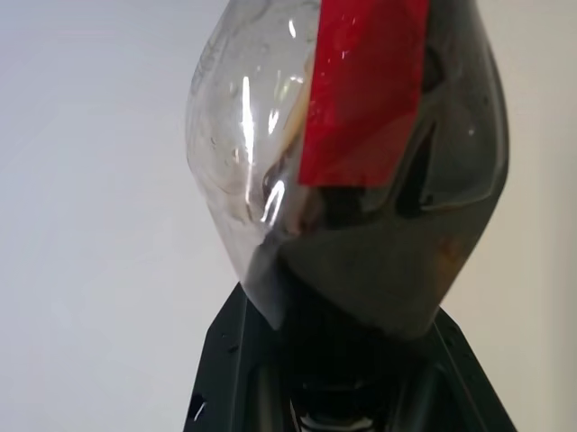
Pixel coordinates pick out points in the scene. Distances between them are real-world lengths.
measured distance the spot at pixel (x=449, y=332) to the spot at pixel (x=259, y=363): 4 cm
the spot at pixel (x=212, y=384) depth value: 6 cm
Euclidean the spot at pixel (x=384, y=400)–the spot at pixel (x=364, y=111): 6 cm
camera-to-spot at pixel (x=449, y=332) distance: 7 cm
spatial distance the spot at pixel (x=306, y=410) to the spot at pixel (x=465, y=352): 3 cm
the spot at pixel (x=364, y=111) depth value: 6 cm
